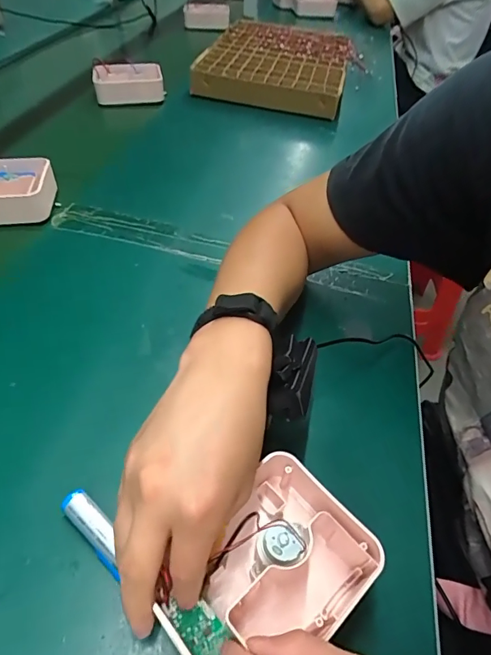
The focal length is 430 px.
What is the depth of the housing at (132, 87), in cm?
86.2
